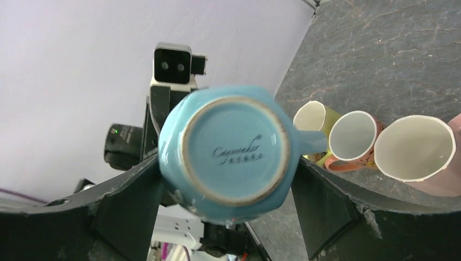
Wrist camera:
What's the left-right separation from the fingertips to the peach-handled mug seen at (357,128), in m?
right: 0.208 m

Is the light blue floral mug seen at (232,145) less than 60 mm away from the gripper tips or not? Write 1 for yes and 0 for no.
1

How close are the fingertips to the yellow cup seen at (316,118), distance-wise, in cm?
33.6 cm

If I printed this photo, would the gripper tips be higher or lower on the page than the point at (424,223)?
higher

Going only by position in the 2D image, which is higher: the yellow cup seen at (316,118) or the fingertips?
the yellow cup seen at (316,118)

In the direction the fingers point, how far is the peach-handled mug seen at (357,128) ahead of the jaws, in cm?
16.0 cm

